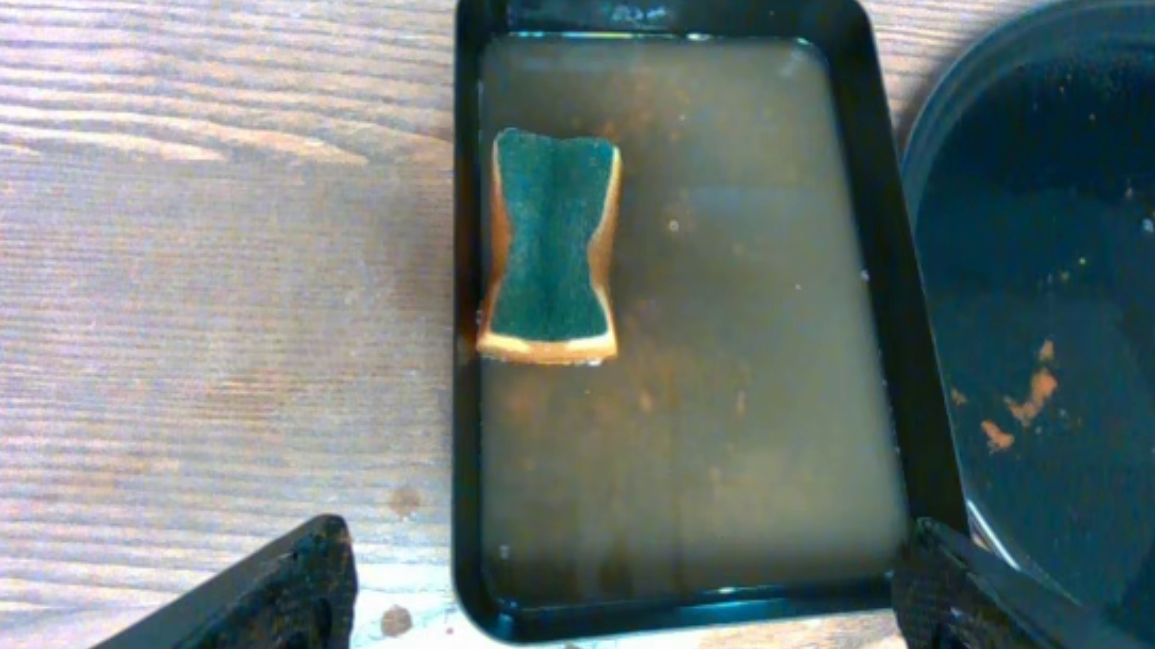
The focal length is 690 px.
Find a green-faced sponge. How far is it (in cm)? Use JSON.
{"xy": [547, 326], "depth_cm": 26.1}
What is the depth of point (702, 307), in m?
0.301
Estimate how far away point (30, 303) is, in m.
0.271
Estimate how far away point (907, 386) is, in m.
0.286
